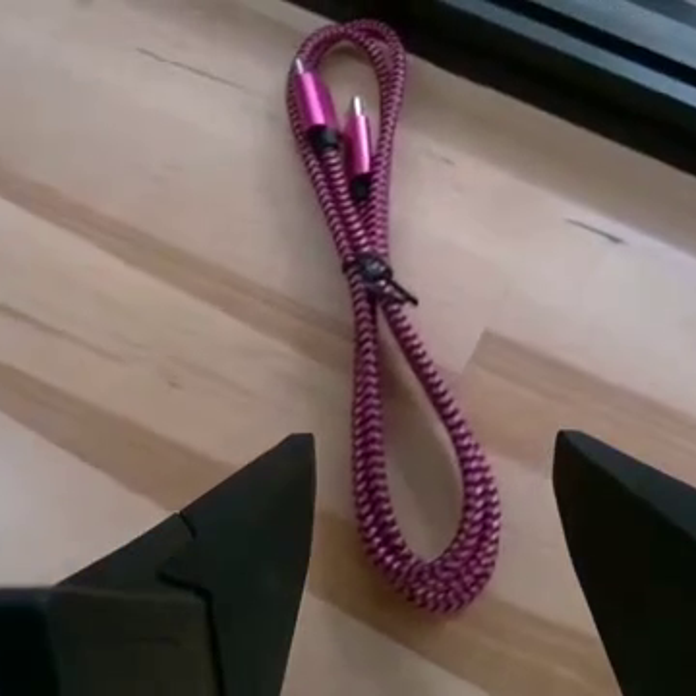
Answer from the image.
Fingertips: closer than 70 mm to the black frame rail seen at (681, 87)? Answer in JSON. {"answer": false}
